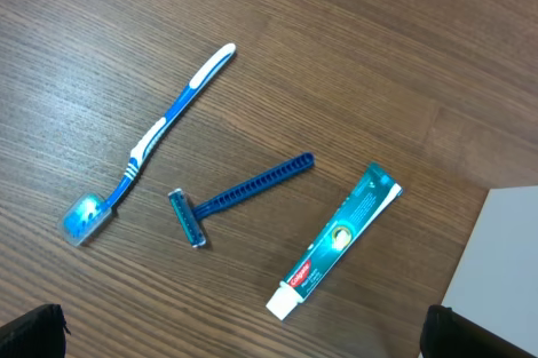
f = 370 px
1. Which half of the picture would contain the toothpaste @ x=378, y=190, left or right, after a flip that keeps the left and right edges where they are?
right
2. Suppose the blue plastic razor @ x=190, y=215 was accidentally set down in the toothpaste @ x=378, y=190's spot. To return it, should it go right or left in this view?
left
